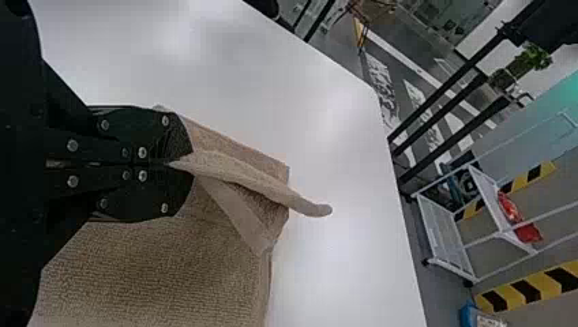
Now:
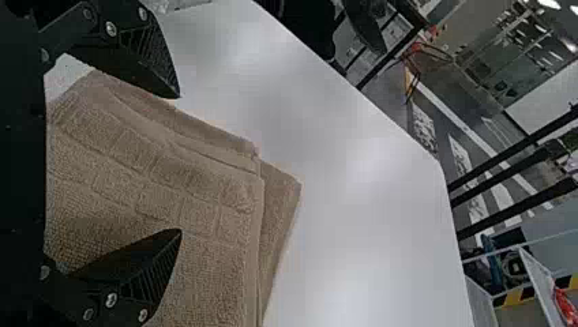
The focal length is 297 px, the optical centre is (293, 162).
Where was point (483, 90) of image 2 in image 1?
[433, 32]
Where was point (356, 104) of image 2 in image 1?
[291, 43]
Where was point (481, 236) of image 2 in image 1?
[440, 164]
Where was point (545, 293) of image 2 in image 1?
[492, 199]
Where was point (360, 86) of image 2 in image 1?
[307, 38]
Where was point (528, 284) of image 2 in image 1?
[479, 196]
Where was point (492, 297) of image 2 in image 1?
[453, 214]
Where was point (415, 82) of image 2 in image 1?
[364, 31]
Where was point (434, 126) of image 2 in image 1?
[389, 72]
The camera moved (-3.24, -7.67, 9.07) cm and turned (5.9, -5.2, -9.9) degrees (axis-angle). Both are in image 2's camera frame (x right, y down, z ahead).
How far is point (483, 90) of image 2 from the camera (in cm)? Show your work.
Same point in image 1: (433, 32)
Lens distortion: small
With the camera's turn undone = (433, 32) rotated by (-5.9, 5.2, 9.9) degrees = (480, 90)
Parallax in x = 480 - 483 = -3 px, too small to triangulate
Depth by eye ≈ 646.4 cm
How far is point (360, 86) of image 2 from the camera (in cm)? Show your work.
Same point in image 1: (307, 38)
Lens distortion: small
With the camera's turn undone = (307, 38) rotated by (-5.9, 5.2, 9.9) degrees = (351, 78)
Parallax in x = 351 - 360 = -9 px, too small to triangulate
Depth by eye ≈ 163.8 cm
